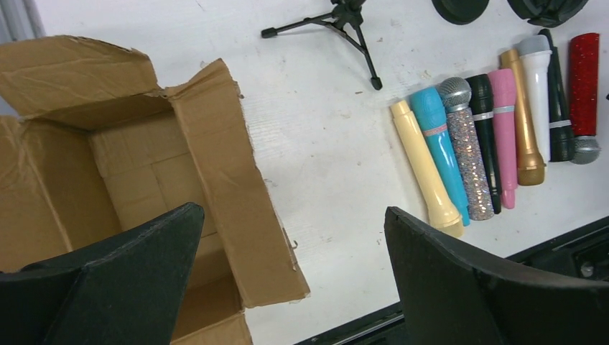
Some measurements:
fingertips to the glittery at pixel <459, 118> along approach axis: 29.7 centimetres
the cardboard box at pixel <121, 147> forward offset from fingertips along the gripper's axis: 20.0 centimetres
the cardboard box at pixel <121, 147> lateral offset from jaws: 23.4 centimetres left
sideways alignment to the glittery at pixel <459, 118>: 24.8 centimetres right
